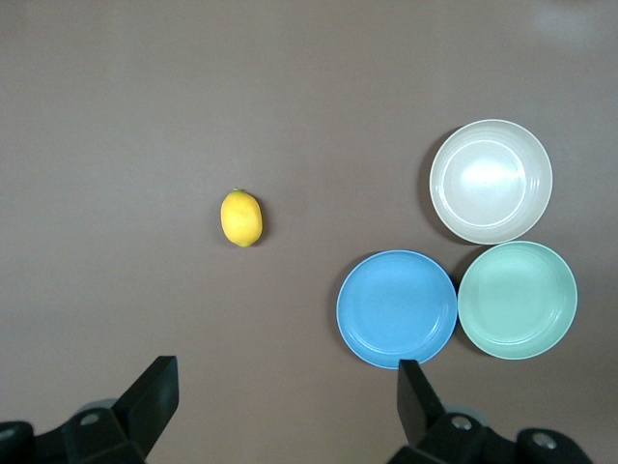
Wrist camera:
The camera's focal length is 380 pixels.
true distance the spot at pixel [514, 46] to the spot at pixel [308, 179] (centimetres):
39.5
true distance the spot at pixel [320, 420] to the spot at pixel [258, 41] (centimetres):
64.6
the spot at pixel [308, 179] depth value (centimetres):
61.6
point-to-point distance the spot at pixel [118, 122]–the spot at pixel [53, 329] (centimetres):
36.9
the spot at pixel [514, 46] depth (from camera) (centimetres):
60.0
